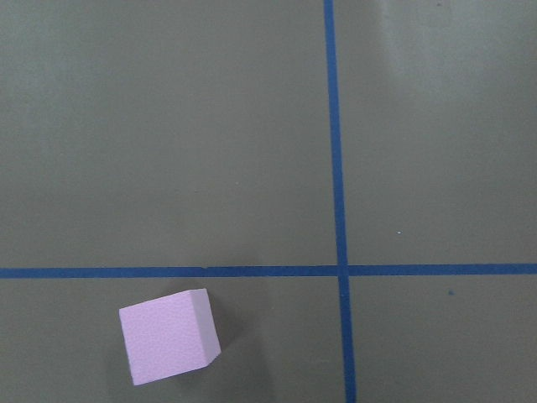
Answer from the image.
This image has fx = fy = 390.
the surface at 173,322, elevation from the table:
6 centimeters
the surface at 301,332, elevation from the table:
0 centimeters
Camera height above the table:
38 centimeters
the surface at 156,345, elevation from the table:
6 centimeters
